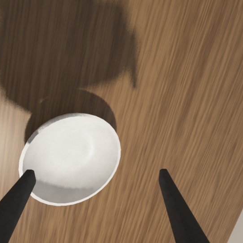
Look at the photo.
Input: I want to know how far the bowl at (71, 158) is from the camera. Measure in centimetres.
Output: 22.4 cm.
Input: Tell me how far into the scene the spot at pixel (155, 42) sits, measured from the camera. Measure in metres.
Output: 0.234 m.
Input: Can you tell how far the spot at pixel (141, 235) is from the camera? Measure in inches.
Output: 13.5 in.
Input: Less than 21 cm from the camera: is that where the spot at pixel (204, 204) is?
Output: No.
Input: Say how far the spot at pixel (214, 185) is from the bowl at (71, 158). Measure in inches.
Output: 12.8 in.
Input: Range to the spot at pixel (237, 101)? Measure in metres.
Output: 0.350 m.
